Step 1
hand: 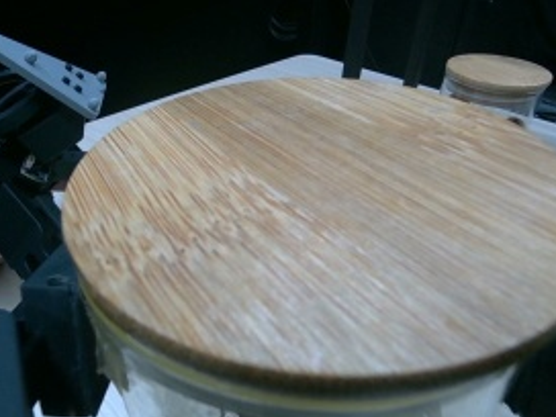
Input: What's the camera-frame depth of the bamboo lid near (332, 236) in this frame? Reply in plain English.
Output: Depth: 71 millimetres.
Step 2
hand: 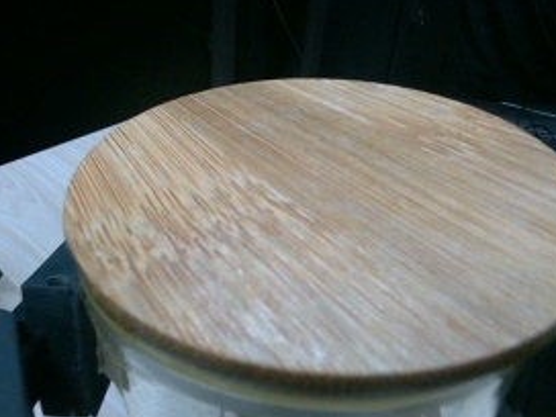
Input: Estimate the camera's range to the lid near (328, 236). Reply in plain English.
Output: Somewhere near 71 millimetres.
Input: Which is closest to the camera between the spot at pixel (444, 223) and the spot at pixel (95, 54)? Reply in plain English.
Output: The spot at pixel (444, 223), I think.
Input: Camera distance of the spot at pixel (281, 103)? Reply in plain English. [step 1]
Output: 108 millimetres, roughly.
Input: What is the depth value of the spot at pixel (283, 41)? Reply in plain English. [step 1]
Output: The depth is 1700 millimetres.
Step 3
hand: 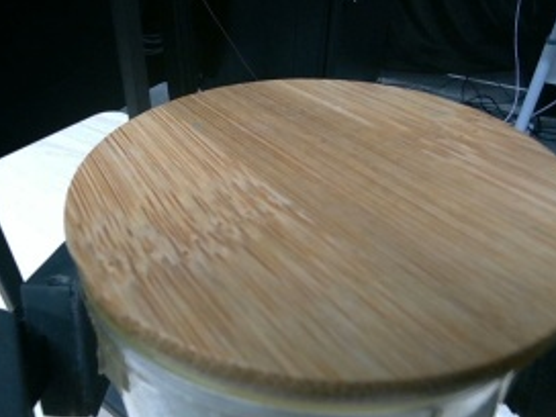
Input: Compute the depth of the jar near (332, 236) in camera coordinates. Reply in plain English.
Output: It's 71 millimetres away.
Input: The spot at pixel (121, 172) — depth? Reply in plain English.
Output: Its depth is about 83 millimetres.
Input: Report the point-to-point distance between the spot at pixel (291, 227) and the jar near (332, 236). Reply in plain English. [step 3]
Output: It comes to 7 millimetres.
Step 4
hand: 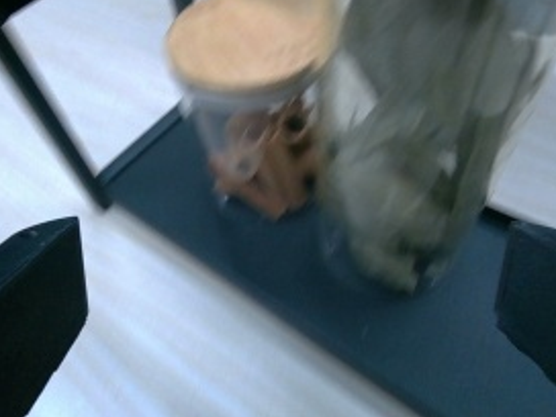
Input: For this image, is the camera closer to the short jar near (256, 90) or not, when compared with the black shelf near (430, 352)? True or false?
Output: True
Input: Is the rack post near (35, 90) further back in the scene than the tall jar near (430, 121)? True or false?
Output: True
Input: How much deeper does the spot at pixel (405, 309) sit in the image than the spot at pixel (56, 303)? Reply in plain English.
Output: It's 120 millimetres deeper.
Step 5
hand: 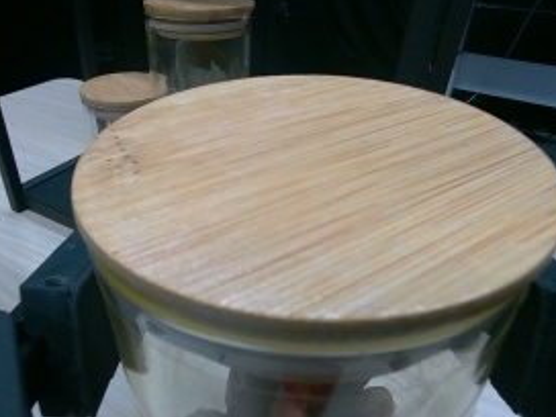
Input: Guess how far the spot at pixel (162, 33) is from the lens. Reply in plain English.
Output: The depth is 254 millimetres.
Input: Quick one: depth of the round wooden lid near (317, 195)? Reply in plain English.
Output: Approximately 65 millimetres.
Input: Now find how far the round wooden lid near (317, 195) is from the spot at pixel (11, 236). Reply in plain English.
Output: The distance is about 347 millimetres.
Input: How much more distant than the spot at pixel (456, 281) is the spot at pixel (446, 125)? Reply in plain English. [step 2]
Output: The spot at pixel (446, 125) is 36 millimetres farther back.
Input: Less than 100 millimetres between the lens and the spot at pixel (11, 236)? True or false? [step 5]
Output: False
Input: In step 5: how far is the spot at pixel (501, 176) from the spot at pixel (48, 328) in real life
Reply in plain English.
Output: About 74 millimetres apart.
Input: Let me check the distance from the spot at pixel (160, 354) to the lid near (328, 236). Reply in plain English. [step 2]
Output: Close to 31 millimetres.
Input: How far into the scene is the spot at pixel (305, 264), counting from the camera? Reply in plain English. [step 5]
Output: The camera is 53 millimetres from the spot at pixel (305, 264).
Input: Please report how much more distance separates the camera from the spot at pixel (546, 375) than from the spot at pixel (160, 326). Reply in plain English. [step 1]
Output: Roughly 26 millimetres.
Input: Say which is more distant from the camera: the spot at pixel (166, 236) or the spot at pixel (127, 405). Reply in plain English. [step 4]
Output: That would be the spot at pixel (166, 236).
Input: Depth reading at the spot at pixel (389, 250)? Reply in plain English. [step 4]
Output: Roughly 181 millimetres from the viewpoint.
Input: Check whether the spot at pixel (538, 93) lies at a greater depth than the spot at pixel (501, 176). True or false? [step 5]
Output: True
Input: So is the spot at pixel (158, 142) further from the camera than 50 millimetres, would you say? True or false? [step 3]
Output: True
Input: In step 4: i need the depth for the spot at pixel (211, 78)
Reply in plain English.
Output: The depth is 158 millimetres.
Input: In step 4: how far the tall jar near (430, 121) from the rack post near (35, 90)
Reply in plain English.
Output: Close to 161 millimetres.
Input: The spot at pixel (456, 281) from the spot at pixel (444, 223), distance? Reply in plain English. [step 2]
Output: Estimated: 13 millimetres.
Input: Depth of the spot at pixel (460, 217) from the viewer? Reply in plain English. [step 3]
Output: Roughly 75 millimetres from the viewpoint.
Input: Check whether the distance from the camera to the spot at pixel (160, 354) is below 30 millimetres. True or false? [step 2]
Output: False
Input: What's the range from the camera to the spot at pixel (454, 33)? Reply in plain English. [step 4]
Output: Its depth is about 102 millimetres.
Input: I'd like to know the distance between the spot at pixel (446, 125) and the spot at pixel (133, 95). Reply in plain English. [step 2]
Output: Close to 1426 millimetres.
